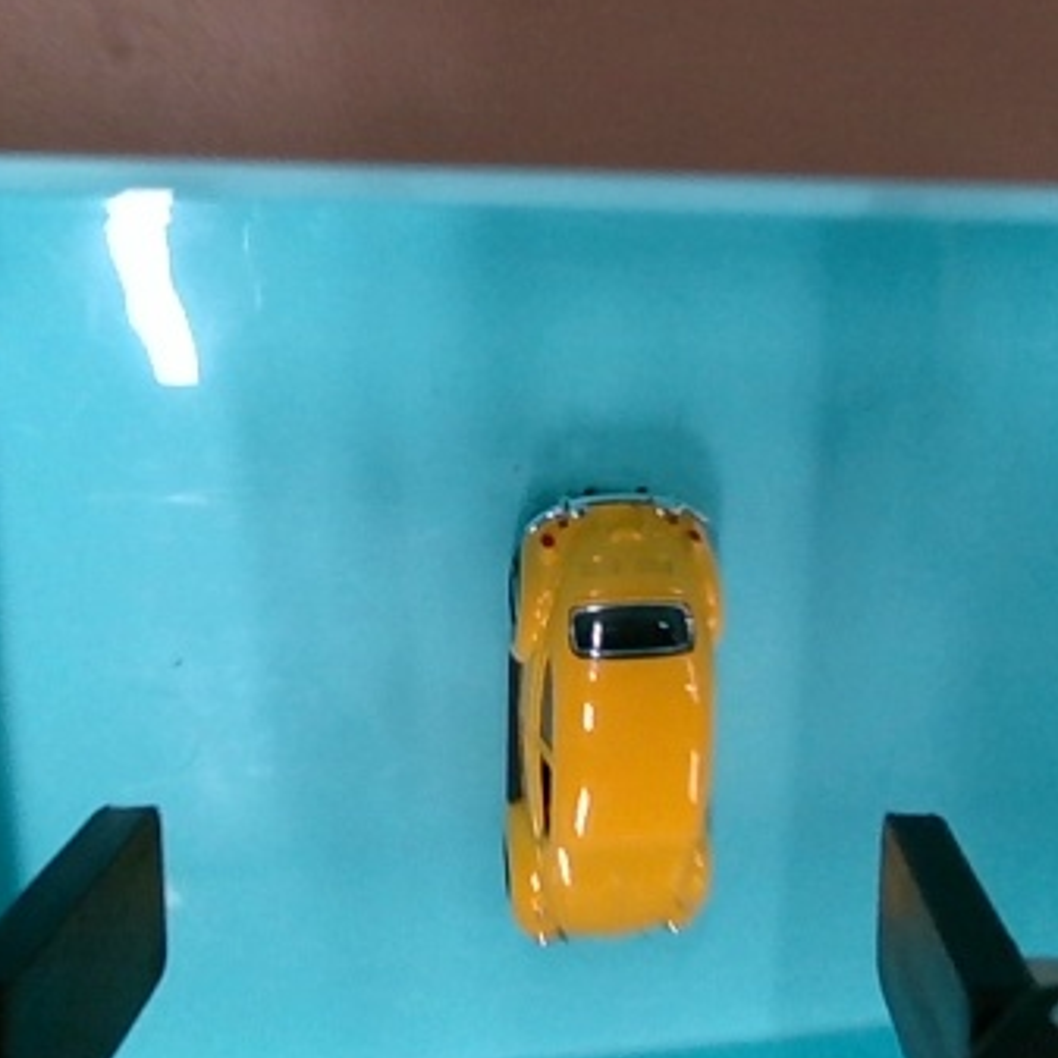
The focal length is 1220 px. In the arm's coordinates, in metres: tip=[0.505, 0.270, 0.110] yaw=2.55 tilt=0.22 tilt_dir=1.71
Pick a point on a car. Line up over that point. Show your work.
Car: pixel (610, 720)
Spot straight below the gripper: (479, 527)
Error right in the image ≈ 0.022 m
Error up in the image ≈ -0.027 m
Image right, in the arm's axes = (cos(yaw), sin(yaw)) = (cos(2.55), sin(2.55)) = (-0.830, 0.558)
Image up, in the arm's axes = (-sin(yaw), cos(yaw)) = (-0.558, -0.830)
Move = error right * image right + error up * image up = 0.022 * (-0.830, 0.558) + (-0.027) * (-0.558, -0.830) = (-0.003, 0.035) m
Goal = tip + move = (0.505, 0.270) + (-0.003, 0.035) = (0.502, 0.305) m
Length of the move = sqrt((-0.003)^2 + 0.035^2) = 0.035 m
Lined up before the move (within 0.02 m)? 0.035 >= 0.02, so no
